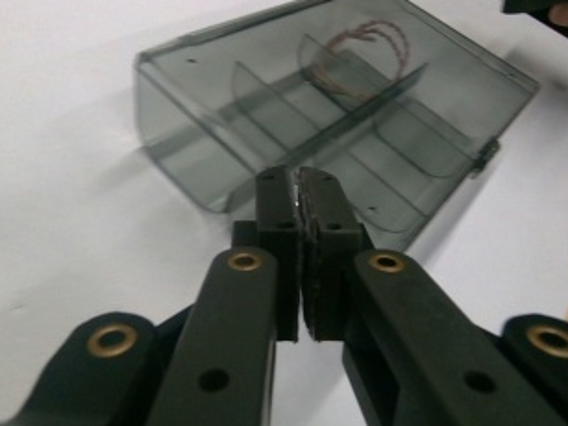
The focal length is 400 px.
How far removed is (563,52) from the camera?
43.3 centimetres

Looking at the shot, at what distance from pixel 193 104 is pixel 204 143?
0.052 feet

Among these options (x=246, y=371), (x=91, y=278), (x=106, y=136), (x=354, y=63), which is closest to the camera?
(x=246, y=371)

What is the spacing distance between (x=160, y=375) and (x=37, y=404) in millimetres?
17

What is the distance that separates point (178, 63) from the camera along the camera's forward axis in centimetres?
17.4

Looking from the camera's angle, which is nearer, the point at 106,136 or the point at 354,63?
the point at 106,136

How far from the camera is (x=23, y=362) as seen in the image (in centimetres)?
12.6

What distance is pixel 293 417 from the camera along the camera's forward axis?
14.2cm

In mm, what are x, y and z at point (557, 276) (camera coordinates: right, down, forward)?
(151, 35, 228)

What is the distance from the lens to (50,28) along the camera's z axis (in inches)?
8.63

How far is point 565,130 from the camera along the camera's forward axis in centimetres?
33.1

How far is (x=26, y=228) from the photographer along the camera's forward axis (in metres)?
0.151

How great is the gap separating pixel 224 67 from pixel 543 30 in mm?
429

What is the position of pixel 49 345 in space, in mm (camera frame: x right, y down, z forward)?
(-79, 45, 131)

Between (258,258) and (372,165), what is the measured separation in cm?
16.4

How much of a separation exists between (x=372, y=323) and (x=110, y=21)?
249 millimetres

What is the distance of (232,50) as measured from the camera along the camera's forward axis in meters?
0.196

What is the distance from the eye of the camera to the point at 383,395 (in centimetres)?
6.8

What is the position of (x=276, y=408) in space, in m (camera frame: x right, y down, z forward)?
(-0.003, 0.069, 0.142)

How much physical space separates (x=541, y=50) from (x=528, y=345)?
461 millimetres

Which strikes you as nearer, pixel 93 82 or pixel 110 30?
pixel 93 82

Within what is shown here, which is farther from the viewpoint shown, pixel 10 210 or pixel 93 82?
pixel 93 82

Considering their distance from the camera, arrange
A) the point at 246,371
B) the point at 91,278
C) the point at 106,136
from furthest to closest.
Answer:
the point at 106,136 > the point at 91,278 > the point at 246,371
